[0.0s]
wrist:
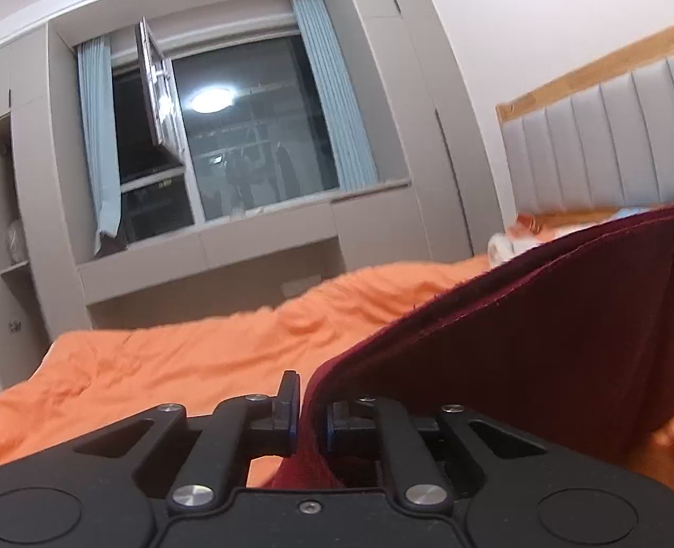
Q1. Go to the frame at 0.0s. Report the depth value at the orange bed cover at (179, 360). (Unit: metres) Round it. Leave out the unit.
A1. 1.1

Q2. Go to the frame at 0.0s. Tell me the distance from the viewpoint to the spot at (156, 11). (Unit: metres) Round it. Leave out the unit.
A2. 2.1

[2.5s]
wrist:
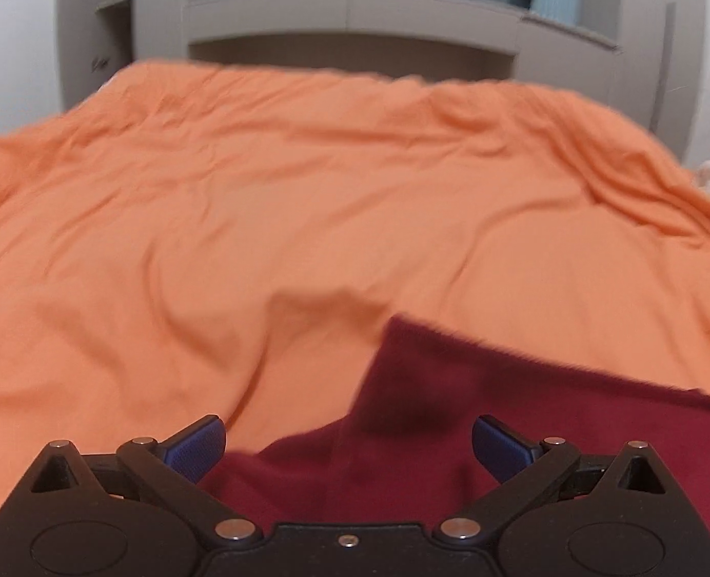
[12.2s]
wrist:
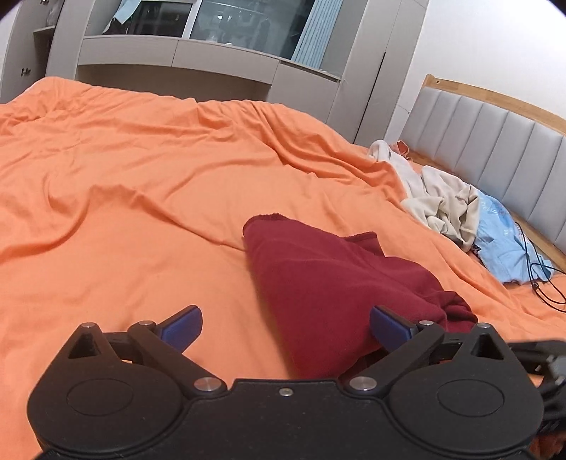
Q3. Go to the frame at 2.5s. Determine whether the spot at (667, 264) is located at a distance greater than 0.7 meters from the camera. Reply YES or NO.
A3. NO.

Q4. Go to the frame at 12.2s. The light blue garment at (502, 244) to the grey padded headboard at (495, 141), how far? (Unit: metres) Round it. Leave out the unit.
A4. 0.7

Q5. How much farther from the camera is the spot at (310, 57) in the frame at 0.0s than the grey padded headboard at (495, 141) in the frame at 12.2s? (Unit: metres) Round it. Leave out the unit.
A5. 1.6

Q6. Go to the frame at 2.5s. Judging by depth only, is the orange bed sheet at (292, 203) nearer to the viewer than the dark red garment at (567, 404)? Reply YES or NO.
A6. NO.

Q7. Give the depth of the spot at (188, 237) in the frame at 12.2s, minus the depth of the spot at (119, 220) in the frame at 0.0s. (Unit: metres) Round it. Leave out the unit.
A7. -1.7

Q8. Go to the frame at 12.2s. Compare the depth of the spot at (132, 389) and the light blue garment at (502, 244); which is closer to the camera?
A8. spot at (132, 389)

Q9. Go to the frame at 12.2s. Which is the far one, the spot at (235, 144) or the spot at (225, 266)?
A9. spot at (235, 144)

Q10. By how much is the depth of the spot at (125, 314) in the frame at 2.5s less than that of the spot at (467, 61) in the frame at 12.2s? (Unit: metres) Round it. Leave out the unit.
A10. 0.9

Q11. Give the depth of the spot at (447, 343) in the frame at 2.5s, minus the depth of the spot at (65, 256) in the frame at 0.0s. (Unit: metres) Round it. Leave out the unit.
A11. -1.5

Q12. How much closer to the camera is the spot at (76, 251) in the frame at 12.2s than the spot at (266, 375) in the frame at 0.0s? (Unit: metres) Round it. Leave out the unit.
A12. 0.7

